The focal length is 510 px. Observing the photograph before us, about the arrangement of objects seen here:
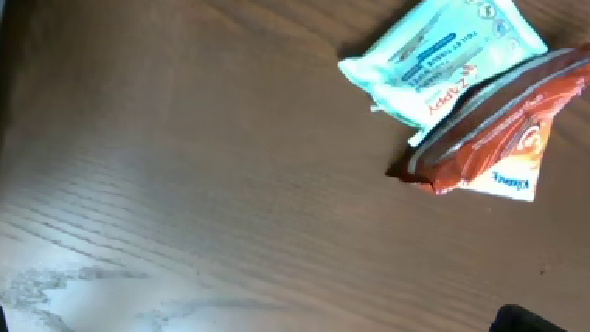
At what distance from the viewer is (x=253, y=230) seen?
363 millimetres

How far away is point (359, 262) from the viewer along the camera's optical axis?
388 mm

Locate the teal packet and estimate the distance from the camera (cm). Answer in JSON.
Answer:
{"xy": [444, 38], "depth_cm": 34.8}

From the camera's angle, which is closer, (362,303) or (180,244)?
(180,244)

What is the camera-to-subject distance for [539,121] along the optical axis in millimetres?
358

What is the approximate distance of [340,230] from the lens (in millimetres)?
380

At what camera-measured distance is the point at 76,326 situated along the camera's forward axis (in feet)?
1.12

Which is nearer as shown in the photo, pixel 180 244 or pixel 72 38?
pixel 72 38

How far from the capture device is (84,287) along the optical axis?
33.8 centimetres

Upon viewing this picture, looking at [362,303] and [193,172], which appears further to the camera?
[362,303]

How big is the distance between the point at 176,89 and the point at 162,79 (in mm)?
11

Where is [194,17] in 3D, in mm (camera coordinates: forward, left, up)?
(331, 68, 100)

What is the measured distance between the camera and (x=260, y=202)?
0.36m

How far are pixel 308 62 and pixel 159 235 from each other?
16.0cm

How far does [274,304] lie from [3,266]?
0.626 ft

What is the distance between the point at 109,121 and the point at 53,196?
63 mm

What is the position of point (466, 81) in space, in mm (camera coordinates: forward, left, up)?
(347, -113, 57)

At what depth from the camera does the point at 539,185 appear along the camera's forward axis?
41.8cm
